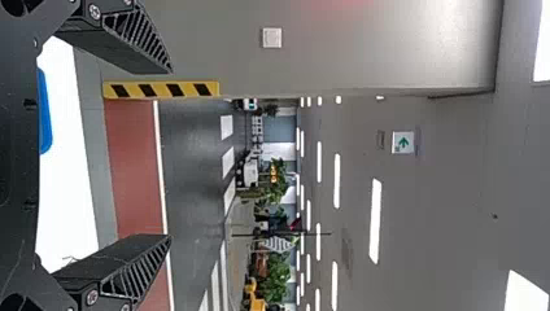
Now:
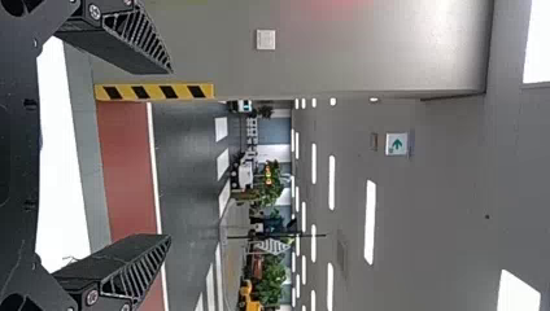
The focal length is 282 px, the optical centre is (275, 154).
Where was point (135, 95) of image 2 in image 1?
[142, 93]
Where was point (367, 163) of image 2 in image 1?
[373, 162]
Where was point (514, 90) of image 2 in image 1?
[524, 88]
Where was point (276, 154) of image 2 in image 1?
[282, 153]
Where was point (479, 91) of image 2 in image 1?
[488, 89]
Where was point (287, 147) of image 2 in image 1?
[292, 145]
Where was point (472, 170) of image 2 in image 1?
[480, 169]
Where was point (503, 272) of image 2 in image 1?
[511, 273]
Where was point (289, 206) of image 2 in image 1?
[294, 205]
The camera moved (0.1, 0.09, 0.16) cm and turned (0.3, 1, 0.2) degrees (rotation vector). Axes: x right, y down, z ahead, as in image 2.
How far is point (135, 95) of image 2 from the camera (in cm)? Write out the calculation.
Match in image 1: (142, 93)
Lens distortion: small
Corrected for the turn = (142, 93) rotated by (-0.3, -1, -0.2) degrees = (136, 95)
Shift in x = 136 - 135 = 1 px, too small to triangulate
Depth ≈ 191.2 cm
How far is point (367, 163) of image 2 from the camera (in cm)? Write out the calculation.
Match in image 1: (373, 162)
Lens distortion: small
Corrected for the turn = (373, 162) rotated by (-0.3, -1, -0.2) degrees = (368, 163)
Shift in x = 368 - 367 = 1 px, too small to triangulate
Depth ≈ 402.0 cm
